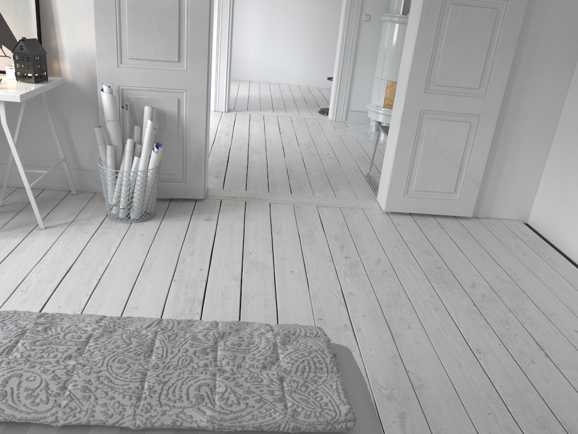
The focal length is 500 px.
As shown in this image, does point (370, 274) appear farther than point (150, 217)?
No

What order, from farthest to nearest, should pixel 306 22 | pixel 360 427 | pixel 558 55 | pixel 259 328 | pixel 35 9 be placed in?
pixel 306 22 > pixel 558 55 > pixel 35 9 > pixel 259 328 > pixel 360 427

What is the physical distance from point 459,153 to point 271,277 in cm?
171

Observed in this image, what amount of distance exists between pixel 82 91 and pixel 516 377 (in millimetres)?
2958

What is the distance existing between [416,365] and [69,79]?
106 inches

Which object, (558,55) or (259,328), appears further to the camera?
(558,55)

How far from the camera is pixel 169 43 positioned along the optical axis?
308cm

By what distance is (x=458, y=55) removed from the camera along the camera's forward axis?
3.23 m

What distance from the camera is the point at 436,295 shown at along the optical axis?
264 cm

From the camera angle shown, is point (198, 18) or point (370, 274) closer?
point (370, 274)

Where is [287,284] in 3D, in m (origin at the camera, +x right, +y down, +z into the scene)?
(-0.01, 0.36, 2.61)

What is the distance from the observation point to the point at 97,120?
3322mm

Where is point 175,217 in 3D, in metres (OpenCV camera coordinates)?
(-0.73, 0.02, 3.24)

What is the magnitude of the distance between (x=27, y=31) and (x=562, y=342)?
340 cm

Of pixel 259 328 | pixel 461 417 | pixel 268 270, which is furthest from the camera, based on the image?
pixel 268 270

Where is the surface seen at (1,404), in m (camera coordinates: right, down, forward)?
(-0.54, 0.36, 0.94)

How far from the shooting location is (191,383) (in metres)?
1.04

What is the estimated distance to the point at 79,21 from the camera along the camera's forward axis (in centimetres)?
308

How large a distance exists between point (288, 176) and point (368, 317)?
2.07m

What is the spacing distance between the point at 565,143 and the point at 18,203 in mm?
3659

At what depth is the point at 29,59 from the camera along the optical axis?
2.97 meters

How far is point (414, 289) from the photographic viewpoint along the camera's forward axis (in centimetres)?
268

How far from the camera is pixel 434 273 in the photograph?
2881 mm
